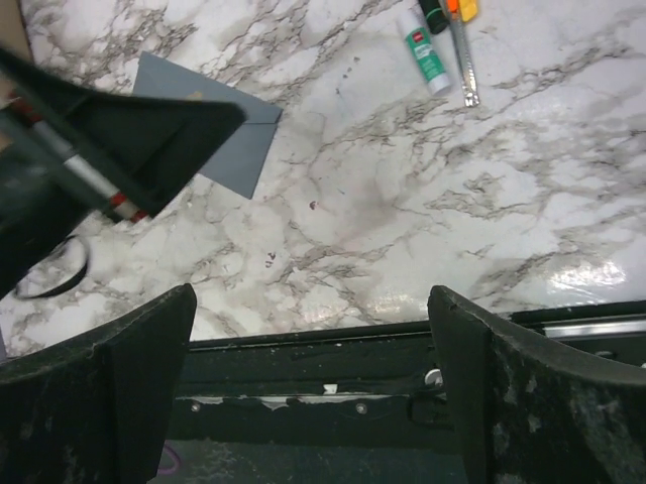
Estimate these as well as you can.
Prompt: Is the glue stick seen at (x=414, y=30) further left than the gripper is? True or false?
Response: False.

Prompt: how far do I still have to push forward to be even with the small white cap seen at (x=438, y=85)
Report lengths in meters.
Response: 0.272 m.

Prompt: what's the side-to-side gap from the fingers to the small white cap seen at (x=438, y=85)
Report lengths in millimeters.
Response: Right by 113 mm.

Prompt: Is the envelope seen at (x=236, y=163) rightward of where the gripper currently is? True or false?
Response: False.

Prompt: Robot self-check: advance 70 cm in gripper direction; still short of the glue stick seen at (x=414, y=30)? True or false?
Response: False.

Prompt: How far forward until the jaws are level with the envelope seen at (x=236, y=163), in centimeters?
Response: 29.4 cm.

